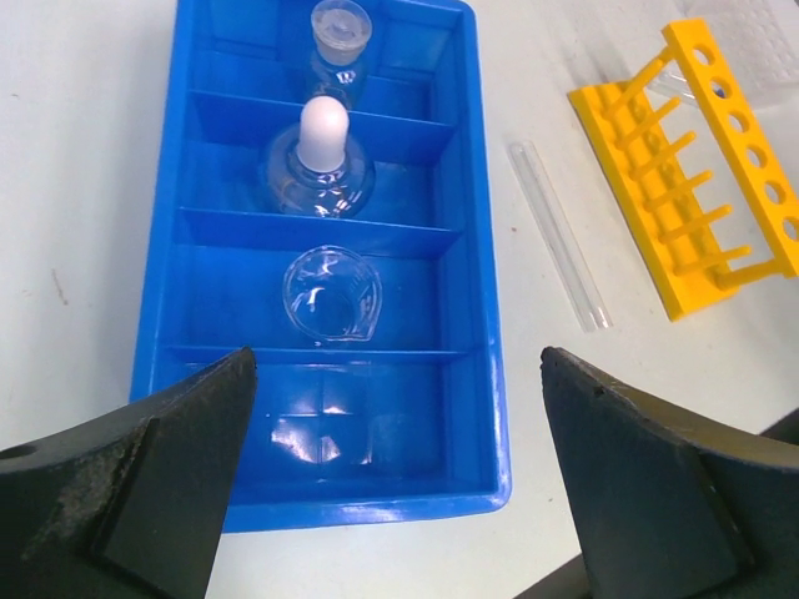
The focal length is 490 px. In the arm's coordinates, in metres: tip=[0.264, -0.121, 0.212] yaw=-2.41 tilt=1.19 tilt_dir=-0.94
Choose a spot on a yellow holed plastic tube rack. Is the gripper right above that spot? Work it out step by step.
Yellow holed plastic tube rack: at (694, 277)
Going straight down, the gripper lands at: (331, 413)
Error right in the image ≈ 0.318 m
Error up in the image ≈ 0.123 m
Image right, in the arm's axes = (cos(yaw), sin(yaw)) = (cos(-2.41), sin(-2.41)) = (-0.744, -0.668)
Image up, in the arm's axes = (-sin(yaw), cos(yaw)) = (0.668, -0.744)
Move = error right × image right + error up × image up = 0.318 × (-0.744, -0.668) + 0.123 × (0.668, -0.744) = (-0.154, -0.304) m
Target = tip + move = (0.264, -0.121) + (-0.154, -0.304) = (0.110, -0.425) m
Length of the move = √((-0.154)² + (-0.304)²) = 0.341 m
Lined up (within 0.02 m)? 0.341 ≥ 0.02, so no
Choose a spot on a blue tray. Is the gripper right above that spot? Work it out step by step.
Blue tray: at (383, 429)
Going straight down, the gripper lands at: (331, 413)
Error right in the image ≈ 0.037 m
Error up in the image ≈ -0.011 m
Image right, in the arm's axes = (cos(yaw), sin(yaw)) = (cos(-2.41), sin(-2.41)) = (-0.744, -0.668)
Image up, in the arm's axes = (-sin(yaw), cos(yaw)) = (0.668, -0.744)
Move = error right × image right + error up × image up = 0.037 × (-0.744, -0.668) + (-0.011) × (0.668, -0.744) = (-0.035, -0.017) m
Target = tip + move = (0.264, -0.121) + (-0.035, -0.017) = (0.229, -0.138) m
Length of the move = √((-0.035)² + (-0.017)²) = 0.039 m
Lined up (within 0.02 m)? 0.039 ≥ 0.02, so no
